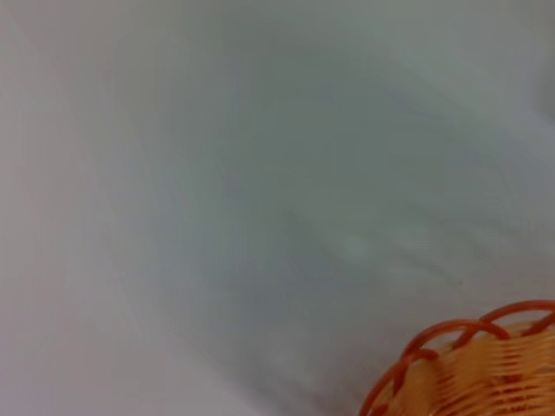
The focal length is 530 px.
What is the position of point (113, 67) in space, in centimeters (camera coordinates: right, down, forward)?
(-8.2, -7.4, 27.4)

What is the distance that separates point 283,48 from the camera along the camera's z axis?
0.278 metres

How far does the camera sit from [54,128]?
26.6 cm

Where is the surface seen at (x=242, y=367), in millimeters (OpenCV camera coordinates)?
(-13, 71, 240)

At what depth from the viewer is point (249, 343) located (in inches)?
9.42

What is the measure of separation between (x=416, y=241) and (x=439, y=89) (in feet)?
0.264

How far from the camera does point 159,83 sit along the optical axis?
10.69 inches

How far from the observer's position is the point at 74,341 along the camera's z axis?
0.247 meters

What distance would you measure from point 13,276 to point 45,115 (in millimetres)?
81

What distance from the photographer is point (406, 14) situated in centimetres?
28.5

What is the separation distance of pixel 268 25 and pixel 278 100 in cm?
4.4

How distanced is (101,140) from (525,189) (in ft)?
0.683

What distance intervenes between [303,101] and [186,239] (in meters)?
0.092

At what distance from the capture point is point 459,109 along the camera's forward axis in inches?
10.54

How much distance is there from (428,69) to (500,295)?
0.387ft

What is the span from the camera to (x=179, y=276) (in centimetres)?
24.5

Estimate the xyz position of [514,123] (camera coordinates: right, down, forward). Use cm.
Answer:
(12.1, -4.3, 26.5)

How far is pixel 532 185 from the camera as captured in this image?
10.16 inches
